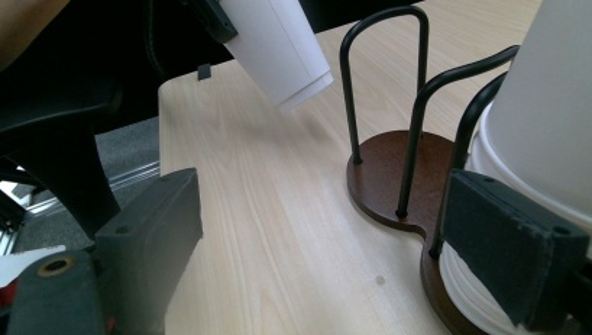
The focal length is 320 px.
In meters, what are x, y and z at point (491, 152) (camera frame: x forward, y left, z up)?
(0.121, -0.075, 0.006)

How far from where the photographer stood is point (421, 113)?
0.167 meters

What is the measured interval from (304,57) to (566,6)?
0.660 ft

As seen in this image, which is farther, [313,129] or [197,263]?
[313,129]

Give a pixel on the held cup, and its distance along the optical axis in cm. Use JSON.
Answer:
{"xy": [275, 41], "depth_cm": 26.1}

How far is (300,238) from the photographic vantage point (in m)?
0.251

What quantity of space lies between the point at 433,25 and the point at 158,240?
51.3 centimetres

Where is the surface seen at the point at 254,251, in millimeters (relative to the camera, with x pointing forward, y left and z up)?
(249, 33, -66)

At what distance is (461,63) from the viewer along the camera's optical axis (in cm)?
38.3

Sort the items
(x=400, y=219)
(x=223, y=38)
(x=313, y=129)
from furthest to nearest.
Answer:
(x=313, y=129)
(x=223, y=38)
(x=400, y=219)

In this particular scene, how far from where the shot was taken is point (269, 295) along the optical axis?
0.223 m

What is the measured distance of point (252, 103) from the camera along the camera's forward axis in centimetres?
40.0

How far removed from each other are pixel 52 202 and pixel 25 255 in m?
0.471

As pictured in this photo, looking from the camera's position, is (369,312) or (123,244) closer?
(123,244)

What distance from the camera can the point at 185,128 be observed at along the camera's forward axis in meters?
0.388

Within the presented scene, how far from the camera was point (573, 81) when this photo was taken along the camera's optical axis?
8.7 centimetres

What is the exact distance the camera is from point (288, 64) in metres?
0.269

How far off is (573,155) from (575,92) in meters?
0.019
